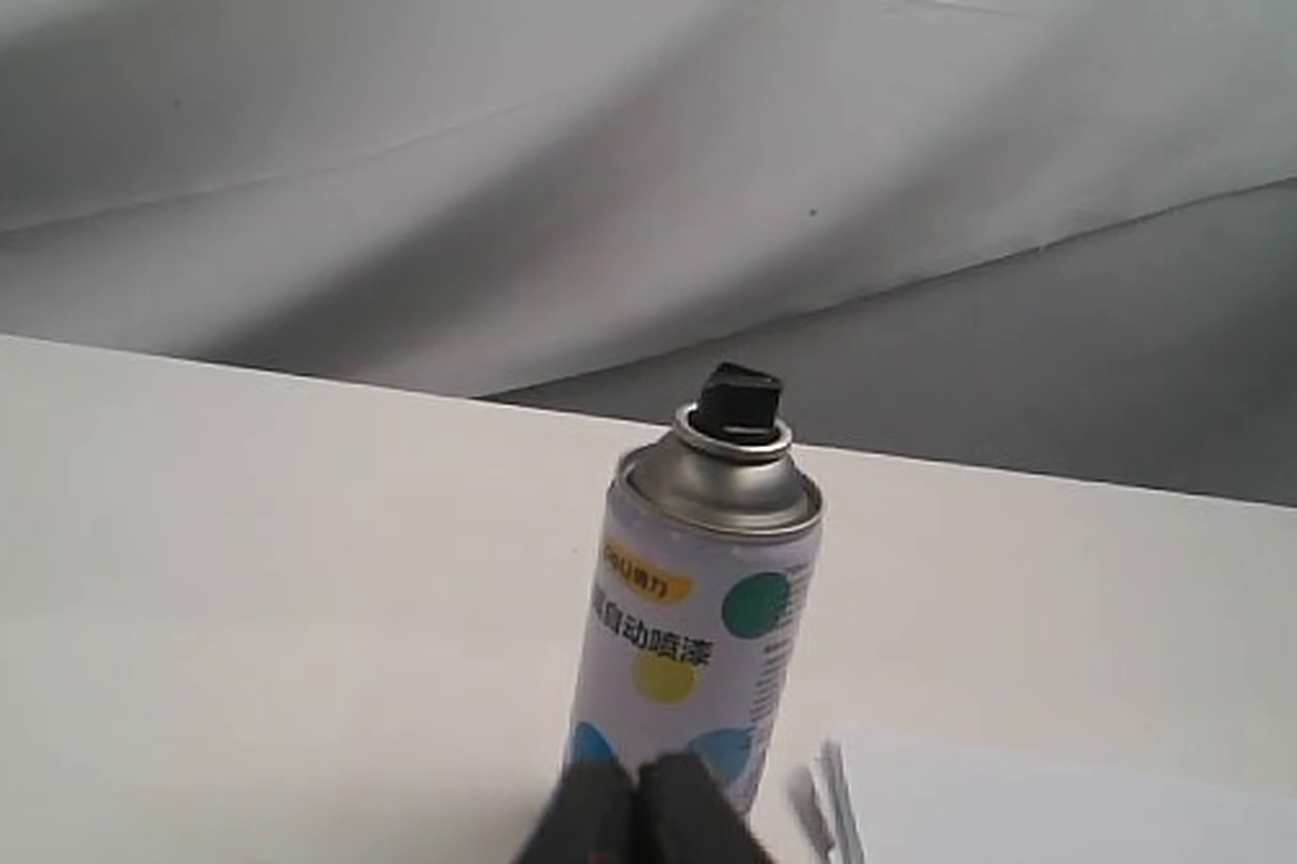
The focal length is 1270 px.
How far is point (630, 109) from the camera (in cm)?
86.1
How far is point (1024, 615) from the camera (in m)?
0.577
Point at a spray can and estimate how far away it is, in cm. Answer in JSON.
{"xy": [710, 542], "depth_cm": 32.4}
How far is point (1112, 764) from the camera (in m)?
0.484
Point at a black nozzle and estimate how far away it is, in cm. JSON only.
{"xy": [738, 401], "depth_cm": 32.9}
